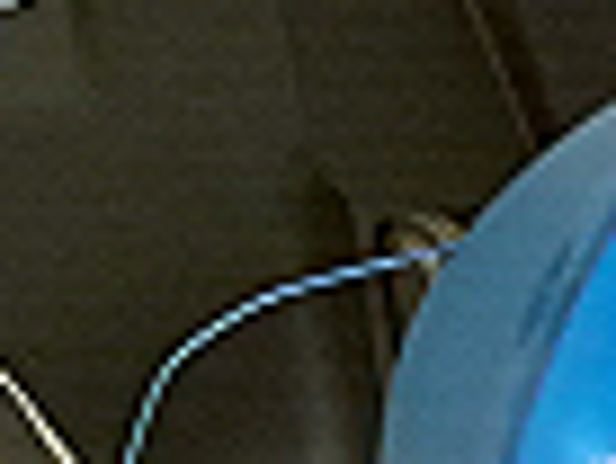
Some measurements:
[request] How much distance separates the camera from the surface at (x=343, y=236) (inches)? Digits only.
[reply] 17.6
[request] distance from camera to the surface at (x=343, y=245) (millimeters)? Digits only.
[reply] 446
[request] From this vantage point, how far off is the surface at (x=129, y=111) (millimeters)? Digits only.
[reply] 454
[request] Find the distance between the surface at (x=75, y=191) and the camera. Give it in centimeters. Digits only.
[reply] 43.1
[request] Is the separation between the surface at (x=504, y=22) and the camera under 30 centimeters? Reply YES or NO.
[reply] NO
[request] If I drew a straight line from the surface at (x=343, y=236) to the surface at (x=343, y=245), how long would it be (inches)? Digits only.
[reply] 0.2
